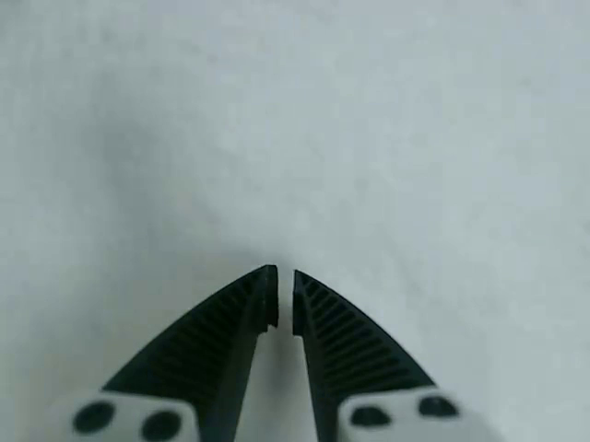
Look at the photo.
The camera's distance to pixel [195, 140] is greater than its distance to pixel [179, 412] by 3.7 in.
The depth at pixel [293, 423] is 6.1 in.
The distance between the lens and pixel [506, 136] is 6.8 in.
Pixel [100, 133] has a depth from the camera of 6.6 in.
The camera is separated from pixel [161, 112] by 6.7 in.
As the crow flies, pixel [433, 346] to pixel [506, 136] is 3.6 in.
The distance from the camera to pixel [433, 346] is 6.4 in.
